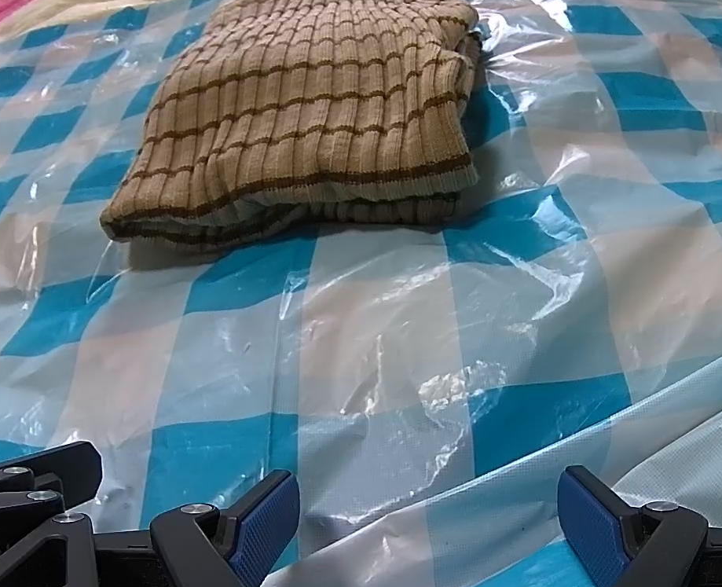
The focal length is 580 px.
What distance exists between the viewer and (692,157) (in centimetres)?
27.5

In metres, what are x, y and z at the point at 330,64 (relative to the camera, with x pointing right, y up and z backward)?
(-0.018, 0.117, -0.284)

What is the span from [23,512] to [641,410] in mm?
162

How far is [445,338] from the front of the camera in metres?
0.200

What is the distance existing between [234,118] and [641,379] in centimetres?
22.6

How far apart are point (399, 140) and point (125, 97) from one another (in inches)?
11.88

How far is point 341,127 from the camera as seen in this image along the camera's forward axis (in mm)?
259

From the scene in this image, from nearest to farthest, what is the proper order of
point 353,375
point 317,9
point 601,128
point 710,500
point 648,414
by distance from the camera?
point 710,500 < point 648,414 < point 353,375 < point 601,128 < point 317,9

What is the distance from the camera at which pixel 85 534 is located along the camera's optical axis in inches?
2.93

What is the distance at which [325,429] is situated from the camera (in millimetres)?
187

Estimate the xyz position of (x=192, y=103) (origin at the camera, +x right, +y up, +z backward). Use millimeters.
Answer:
(-92, 103, -297)

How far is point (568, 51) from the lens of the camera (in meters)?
0.352

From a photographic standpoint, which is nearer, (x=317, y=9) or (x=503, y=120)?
(x=503, y=120)

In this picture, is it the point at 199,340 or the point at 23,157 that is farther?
the point at 23,157

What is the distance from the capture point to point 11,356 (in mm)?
254

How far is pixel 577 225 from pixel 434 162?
0.207ft

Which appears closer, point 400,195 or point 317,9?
point 400,195

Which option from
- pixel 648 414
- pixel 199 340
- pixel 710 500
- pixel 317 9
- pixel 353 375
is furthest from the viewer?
pixel 317 9

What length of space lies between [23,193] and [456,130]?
29.6 cm

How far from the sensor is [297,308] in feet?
0.738

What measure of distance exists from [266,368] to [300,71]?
16.0 centimetres

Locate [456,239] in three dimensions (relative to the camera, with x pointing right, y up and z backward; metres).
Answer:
(0.039, 0.023, -0.241)

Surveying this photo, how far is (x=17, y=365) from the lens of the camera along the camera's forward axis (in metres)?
0.248
